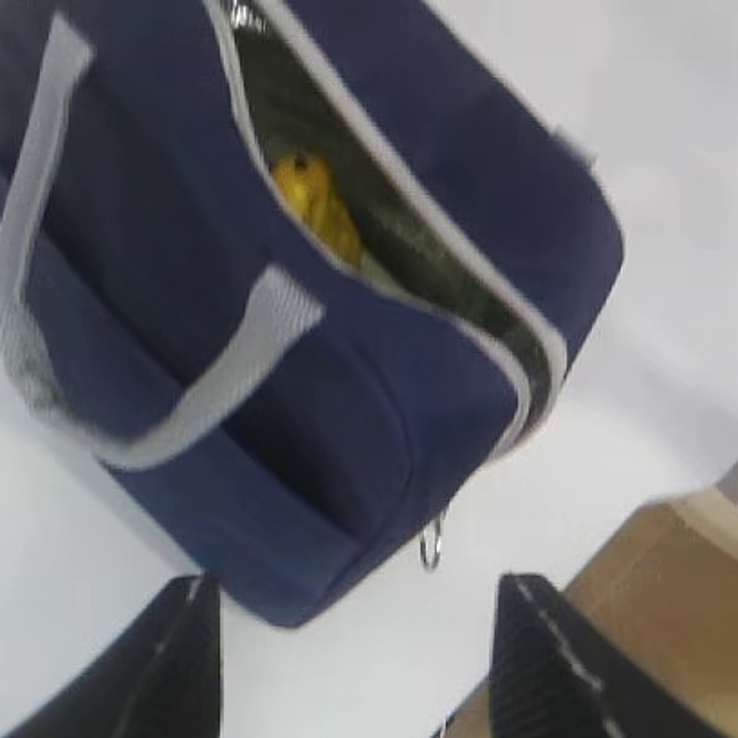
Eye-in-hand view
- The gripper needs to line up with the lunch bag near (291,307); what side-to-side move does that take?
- 0.7 inches to the left.
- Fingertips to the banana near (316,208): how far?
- About 8.6 inches.
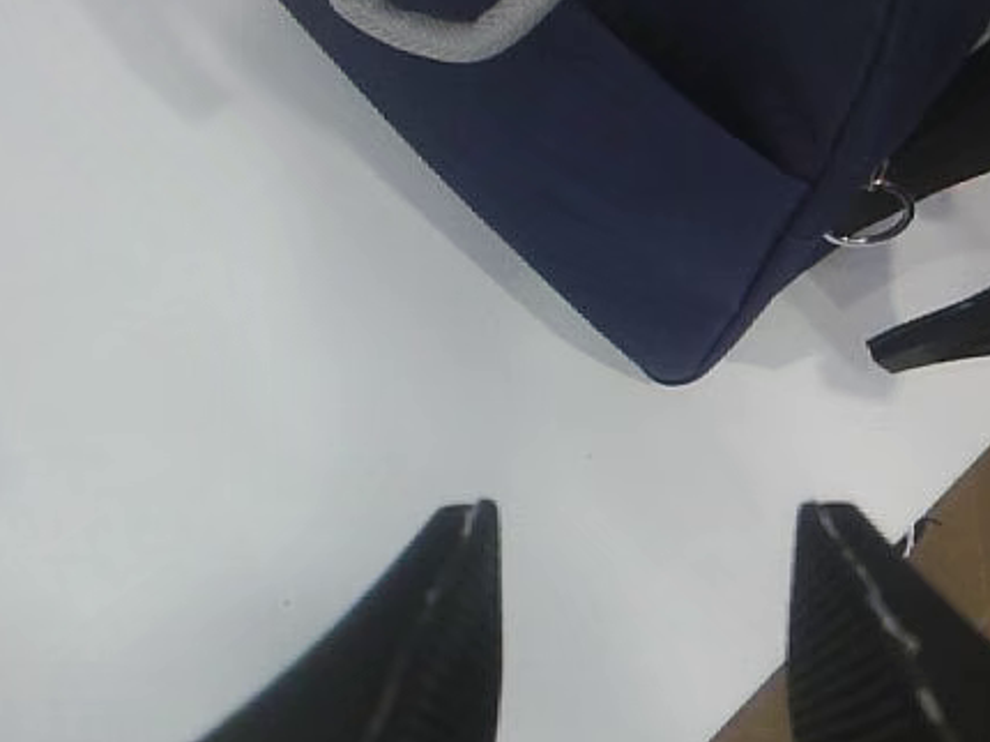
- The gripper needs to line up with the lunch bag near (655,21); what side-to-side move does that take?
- 0.1 inches to the right.
